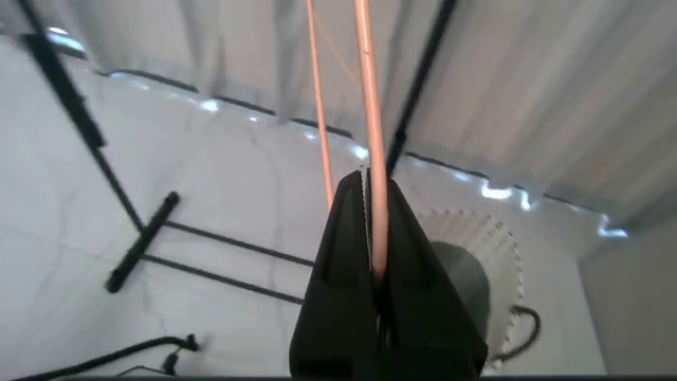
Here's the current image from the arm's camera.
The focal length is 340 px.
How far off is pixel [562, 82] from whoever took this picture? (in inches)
46.7
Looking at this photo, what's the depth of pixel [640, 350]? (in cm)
108.9
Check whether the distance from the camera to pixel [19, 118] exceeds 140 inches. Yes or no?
no
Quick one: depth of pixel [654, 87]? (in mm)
1110
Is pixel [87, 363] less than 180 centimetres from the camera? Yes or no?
yes
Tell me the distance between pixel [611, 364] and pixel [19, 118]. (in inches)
98.5
